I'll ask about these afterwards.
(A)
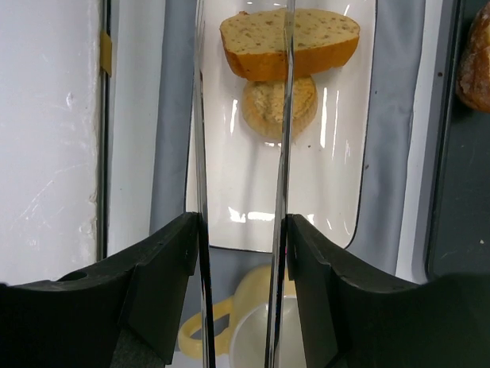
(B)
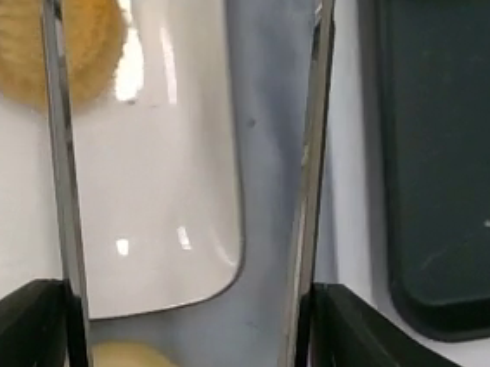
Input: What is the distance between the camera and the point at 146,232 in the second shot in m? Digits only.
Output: 0.320
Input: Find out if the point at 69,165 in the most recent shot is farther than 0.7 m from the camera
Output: no
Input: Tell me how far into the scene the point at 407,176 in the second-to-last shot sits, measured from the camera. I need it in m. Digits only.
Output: 0.303
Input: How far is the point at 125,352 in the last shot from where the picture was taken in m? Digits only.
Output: 0.298
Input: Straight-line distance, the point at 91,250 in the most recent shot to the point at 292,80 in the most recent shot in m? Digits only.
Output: 0.129
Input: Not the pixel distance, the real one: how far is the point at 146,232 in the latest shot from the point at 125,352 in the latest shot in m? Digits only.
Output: 0.057
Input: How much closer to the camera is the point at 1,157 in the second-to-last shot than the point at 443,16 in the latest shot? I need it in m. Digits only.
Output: 0.078
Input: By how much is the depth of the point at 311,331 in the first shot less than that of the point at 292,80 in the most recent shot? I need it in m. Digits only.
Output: 0.246
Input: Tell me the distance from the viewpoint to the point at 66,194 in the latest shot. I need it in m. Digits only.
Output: 0.315
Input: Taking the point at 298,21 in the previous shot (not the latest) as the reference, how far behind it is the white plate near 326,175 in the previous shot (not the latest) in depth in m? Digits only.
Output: 0.038
